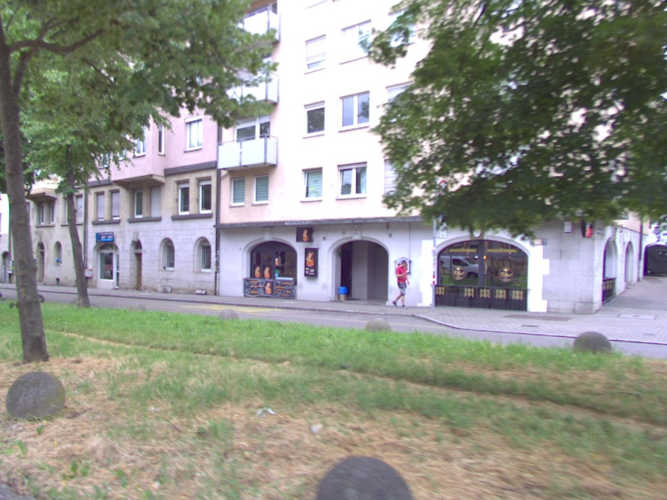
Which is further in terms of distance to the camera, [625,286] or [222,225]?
[222,225]

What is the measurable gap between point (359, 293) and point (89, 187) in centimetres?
1196

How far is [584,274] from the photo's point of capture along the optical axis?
1682 cm

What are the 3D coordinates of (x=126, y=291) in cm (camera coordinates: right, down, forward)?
(-1186, 231, 2918)

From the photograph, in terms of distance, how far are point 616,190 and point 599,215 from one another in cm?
69

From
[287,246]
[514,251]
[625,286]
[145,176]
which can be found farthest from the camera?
[145,176]

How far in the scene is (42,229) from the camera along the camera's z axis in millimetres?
38525

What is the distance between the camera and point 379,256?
23704 millimetres

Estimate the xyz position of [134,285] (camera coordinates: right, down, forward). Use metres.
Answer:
(-12.16, 2.09, 31.20)

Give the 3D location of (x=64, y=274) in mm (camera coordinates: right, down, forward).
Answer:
(-19332, 1747, 36229)

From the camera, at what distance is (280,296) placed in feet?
78.4

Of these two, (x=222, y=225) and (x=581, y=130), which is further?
(x=222, y=225)

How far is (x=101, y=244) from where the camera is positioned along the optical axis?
33427 mm

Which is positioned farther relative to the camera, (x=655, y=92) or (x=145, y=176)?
(x=145, y=176)

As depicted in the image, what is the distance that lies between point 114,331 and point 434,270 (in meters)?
12.9

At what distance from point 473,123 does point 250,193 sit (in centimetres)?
2002

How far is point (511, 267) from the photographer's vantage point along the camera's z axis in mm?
22541

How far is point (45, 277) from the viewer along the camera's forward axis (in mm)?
38039

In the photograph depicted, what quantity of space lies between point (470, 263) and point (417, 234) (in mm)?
4275

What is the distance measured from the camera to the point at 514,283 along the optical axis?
882 inches

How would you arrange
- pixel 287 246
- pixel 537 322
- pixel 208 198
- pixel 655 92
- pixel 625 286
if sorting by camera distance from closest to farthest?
pixel 655 92
pixel 537 322
pixel 625 286
pixel 287 246
pixel 208 198

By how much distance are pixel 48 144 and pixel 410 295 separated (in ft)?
45.7

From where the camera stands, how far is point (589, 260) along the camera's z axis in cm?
1675
